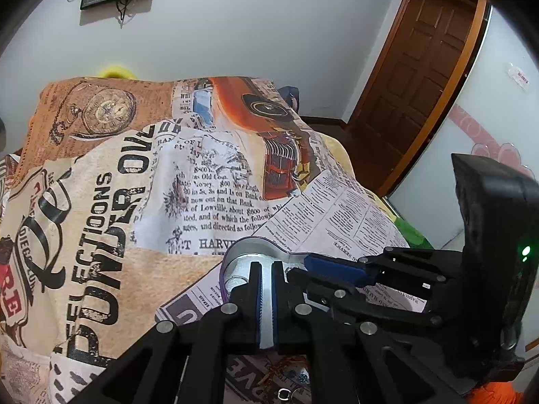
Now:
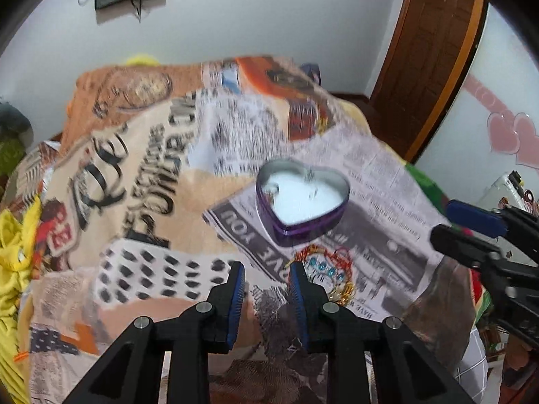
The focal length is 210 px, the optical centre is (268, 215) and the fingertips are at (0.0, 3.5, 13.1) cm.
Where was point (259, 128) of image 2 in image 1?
[227, 182]
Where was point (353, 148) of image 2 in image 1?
[339, 207]
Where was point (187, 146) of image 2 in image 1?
[134, 212]
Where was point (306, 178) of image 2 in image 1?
[283, 259]
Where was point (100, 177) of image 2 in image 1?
[42, 237]
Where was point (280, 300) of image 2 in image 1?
out of view
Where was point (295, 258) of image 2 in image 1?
[270, 372]
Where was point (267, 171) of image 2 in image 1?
[234, 254]
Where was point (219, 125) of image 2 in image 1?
[176, 179]
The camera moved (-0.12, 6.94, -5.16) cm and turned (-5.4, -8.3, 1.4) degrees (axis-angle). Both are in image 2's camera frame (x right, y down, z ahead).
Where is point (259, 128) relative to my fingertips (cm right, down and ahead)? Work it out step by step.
In image 1: (227, 182)
Lens distortion: too large to triangulate
Depth by eye ≈ 29.3 cm
Right of the camera ≈ -1.4 cm
Down from the camera ≈ -13.0 cm
Offset = (right, down, depth) − fingertips = (-1.4, -13.0, 29.3) − (0.0, 3.5, 13.1) = (-1.4, -16.5, 16.2) cm
Between the fingers? no
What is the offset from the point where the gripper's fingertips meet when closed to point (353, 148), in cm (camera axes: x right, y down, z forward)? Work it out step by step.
In image 1: (339, 207)
Lens distortion: too large to triangulate
Depth by eye ≈ 30.8 cm
Right of the camera ≈ 13.7 cm
Down from the camera ≈ -10.8 cm
Offset = (right, down, depth) − fingertips = (13.7, -10.8, 30.8) − (0.0, 3.5, 13.1) = (13.7, -14.3, 17.7) cm
Between the fingers? no
